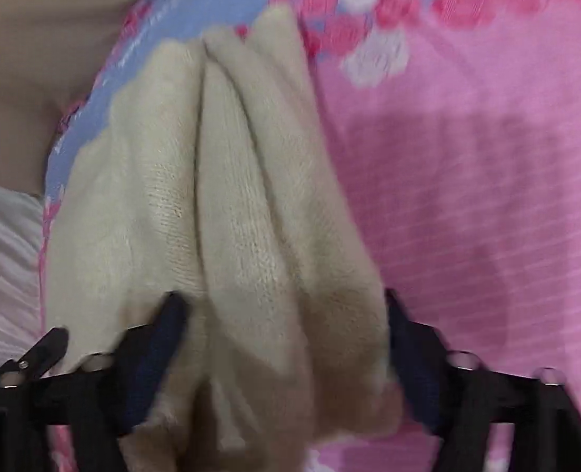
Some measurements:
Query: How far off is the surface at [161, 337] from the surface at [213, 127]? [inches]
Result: 3.5
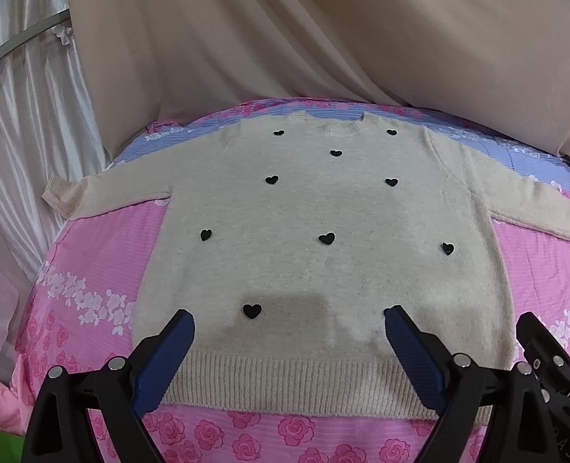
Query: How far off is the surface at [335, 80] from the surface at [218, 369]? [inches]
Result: 24.2
